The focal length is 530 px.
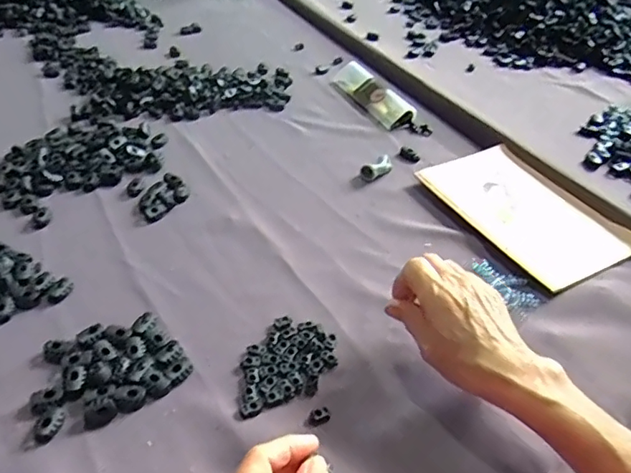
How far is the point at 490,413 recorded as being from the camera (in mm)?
382

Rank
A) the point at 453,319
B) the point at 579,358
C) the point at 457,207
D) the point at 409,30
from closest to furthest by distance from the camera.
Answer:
the point at 453,319 → the point at 579,358 → the point at 457,207 → the point at 409,30

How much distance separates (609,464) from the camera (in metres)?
0.33

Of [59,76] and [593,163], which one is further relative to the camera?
[59,76]

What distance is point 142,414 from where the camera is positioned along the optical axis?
384mm

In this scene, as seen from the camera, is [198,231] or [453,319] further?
[198,231]

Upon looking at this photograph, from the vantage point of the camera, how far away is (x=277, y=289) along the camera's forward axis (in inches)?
18.98

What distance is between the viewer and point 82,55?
814 millimetres

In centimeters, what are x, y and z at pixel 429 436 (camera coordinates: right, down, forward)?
(8.2, 14.4, 37.7)

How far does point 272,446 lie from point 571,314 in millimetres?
314

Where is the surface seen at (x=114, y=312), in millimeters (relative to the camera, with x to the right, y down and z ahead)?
(-171, 64, 447)

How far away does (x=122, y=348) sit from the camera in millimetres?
416

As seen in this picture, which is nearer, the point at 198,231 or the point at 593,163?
the point at 198,231

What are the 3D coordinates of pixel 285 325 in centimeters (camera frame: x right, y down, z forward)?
(-2.5, 7.6, 44.8)

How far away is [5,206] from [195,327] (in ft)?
0.86

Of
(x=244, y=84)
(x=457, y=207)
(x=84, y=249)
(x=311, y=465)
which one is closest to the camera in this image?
(x=311, y=465)

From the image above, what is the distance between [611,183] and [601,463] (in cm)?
37.7

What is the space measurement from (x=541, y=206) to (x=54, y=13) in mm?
854

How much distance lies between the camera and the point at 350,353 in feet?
1.42

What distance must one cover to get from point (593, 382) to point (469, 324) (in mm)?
147

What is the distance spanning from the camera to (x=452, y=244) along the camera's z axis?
0.54 m

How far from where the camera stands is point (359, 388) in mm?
409

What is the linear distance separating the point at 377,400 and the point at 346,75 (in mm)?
554
